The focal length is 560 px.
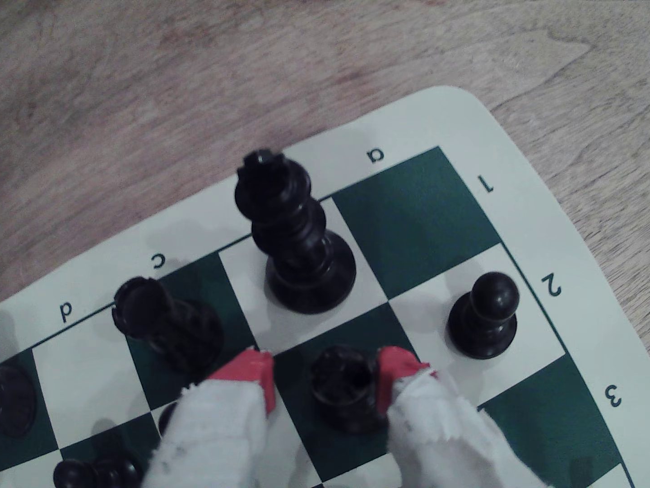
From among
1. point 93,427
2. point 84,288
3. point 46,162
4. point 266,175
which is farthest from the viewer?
point 46,162

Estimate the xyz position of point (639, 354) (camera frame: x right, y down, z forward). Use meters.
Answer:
(0.090, 0.031, 0.133)

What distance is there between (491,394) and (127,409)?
10.3 cm

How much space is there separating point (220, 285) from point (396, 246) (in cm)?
5.2

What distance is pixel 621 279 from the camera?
144 mm

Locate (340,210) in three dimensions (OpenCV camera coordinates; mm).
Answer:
(4, -10, 165)

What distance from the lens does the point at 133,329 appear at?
0.123 m

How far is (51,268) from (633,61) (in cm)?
23.1

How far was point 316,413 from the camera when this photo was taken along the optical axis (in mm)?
142

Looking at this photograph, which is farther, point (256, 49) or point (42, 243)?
point (256, 49)

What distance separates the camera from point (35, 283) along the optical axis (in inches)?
6.72

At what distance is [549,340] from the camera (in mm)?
140

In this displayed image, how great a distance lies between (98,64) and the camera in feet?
0.696

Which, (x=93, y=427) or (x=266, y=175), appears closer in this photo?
(x=266, y=175)

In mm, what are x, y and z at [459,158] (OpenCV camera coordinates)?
(42, -27, 167)

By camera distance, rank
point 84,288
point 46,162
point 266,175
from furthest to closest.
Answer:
point 46,162 → point 84,288 → point 266,175

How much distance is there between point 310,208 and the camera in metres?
0.123

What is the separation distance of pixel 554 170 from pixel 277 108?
9.4 cm

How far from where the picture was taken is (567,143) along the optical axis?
16.5cm

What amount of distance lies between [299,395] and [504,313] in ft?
0.193

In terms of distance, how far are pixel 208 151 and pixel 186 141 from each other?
0.011 metres

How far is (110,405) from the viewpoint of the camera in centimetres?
15.0
